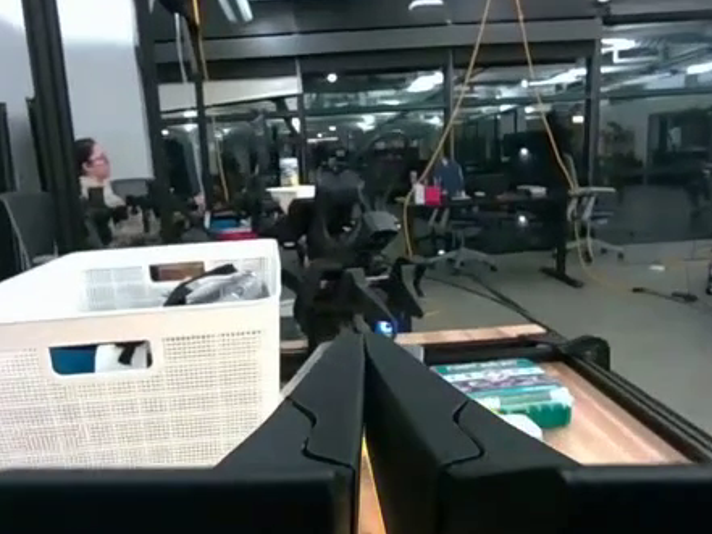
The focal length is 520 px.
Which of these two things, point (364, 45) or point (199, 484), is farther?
point (364, 45)

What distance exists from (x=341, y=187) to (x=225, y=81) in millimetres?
4439

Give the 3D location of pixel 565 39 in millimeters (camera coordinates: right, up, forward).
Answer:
(1839, 2005, 4780)

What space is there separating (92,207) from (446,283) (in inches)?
127.56

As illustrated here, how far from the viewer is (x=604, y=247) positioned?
16.366 feet

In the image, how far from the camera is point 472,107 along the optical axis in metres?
4.82

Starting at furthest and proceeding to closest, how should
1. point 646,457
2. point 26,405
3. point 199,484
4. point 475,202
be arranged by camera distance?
1. point 475,202
2. point 646,457
3. point 26,405
4. point 199,484

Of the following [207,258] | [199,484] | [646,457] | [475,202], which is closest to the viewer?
[199,484]

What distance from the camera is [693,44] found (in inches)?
186.96

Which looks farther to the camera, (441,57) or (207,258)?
(441,57)

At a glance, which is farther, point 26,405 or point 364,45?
point 364,45

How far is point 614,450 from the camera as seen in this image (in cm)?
58.2

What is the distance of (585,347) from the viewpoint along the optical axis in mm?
812

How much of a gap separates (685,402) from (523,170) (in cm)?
286.1

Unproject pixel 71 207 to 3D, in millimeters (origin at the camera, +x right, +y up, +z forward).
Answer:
(-400, 84, 713)

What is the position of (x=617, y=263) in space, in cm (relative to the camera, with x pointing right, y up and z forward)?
(232.2, 2.8, 485.2)

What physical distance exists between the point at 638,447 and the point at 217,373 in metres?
0.46

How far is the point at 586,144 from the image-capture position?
15.968 feet

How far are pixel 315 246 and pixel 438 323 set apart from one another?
2890 millimetres

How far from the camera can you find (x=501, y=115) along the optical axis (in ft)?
15.89

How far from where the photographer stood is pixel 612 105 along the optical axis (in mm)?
4853

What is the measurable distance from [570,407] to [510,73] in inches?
185.76

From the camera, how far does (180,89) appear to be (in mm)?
4183
